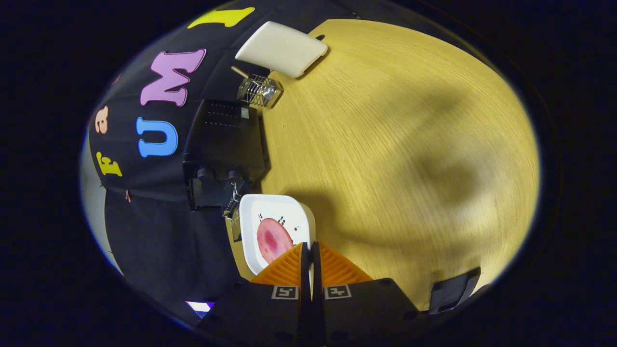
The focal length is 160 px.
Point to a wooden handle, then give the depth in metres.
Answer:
(240,72), 0.309 metres

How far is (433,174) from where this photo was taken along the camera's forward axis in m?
0.110

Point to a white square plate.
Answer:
(270, 206)

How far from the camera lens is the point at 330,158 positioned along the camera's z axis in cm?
21.0

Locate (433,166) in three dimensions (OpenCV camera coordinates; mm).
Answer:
(106, -14, 110)

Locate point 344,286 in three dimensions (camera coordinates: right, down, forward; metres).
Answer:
(0.017, 0.065, 0.063)

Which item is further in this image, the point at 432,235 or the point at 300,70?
the point at 300,70

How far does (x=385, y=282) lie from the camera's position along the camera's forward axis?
0.061 meters

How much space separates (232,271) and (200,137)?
0.823 metres

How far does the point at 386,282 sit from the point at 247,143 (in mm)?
365

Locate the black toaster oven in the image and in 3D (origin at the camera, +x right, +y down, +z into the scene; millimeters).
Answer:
(222, 140), at (-193, -98, 288)

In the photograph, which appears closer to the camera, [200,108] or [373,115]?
[373,115]

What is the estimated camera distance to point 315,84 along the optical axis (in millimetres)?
245

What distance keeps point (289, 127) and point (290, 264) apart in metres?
0.277

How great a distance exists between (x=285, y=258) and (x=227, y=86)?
2.514 feet

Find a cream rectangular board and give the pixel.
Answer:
(282, 48)

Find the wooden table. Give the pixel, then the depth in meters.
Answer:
(395, 144), 0.139 meters

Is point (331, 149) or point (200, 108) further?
point (200, 108)

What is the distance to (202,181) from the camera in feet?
0.857

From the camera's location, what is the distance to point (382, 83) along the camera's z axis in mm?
145

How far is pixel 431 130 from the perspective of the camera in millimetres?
108

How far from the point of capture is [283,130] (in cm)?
31.9
